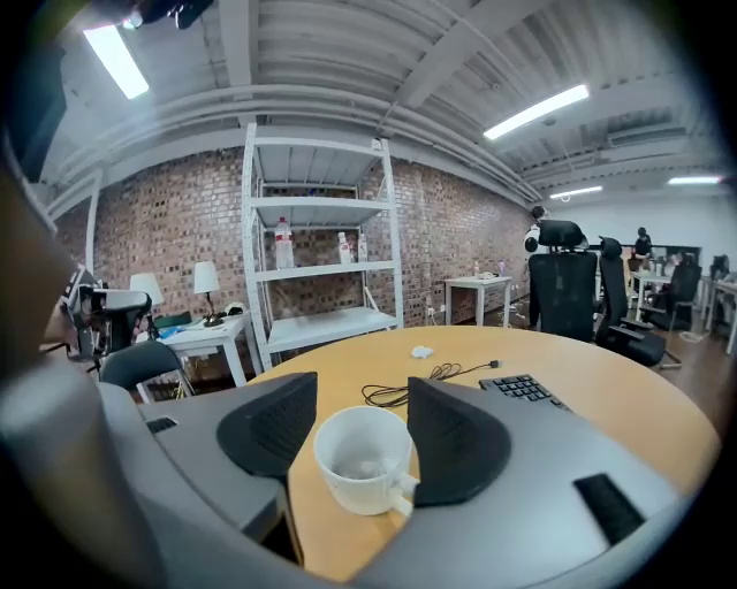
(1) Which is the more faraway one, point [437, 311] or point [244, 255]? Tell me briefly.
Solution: point [437, 311]
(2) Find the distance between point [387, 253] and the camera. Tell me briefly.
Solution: Approximately 1.82 m.
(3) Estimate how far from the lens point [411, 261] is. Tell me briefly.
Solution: Looks like 1.94 m.
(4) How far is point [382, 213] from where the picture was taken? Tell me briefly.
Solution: Estimated at 1.75 m.
